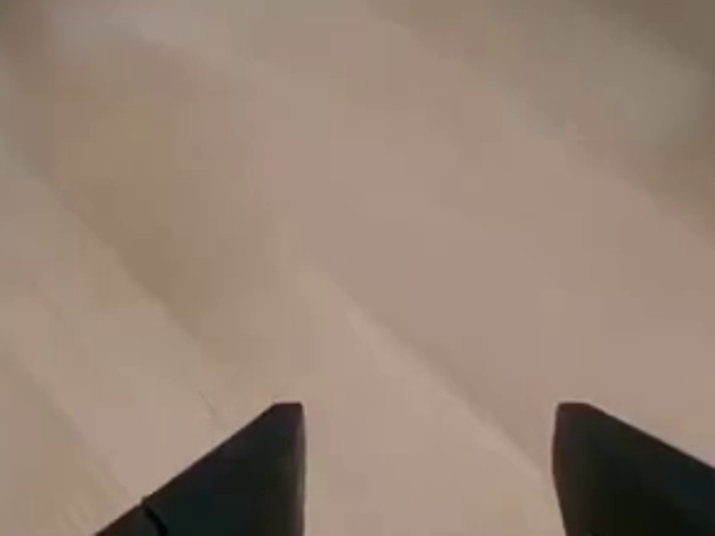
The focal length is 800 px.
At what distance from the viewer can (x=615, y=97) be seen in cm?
28.0

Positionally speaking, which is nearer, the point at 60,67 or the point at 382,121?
the point at 382,121

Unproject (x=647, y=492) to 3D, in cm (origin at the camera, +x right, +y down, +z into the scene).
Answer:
(2.9, 2.2, 7.8)

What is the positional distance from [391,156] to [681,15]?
117 millimetres

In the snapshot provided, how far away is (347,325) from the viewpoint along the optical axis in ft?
0.851

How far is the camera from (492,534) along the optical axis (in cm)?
22.1

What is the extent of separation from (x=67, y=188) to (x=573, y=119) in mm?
189

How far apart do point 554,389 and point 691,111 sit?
11.0cm

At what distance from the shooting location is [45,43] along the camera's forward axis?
345 mm

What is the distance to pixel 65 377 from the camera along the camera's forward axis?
0.886 ft

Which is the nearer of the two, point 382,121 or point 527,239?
point 527,239

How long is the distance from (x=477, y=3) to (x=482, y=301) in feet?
0.411

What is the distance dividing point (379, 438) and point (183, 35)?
0.190 metres

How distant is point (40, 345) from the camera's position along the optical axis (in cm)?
27.7

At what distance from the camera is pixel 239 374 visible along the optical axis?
0.849 ft

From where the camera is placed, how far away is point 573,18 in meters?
0.299

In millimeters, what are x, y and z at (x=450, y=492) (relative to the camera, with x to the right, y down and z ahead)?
(27, 65, 229)

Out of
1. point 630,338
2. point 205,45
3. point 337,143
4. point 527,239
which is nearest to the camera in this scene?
point 630,338

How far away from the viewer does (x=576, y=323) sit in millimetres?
245

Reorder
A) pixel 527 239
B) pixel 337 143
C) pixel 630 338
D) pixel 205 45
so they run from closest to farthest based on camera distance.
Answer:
pixel 630 338 → pixel 527 239 → pixel 337 143 → pixel 205 45

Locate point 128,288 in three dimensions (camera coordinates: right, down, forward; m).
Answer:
(-0.080, 0.008, 0.281)

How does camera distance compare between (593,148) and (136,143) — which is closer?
(593,148)

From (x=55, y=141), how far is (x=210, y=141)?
0.066 metres
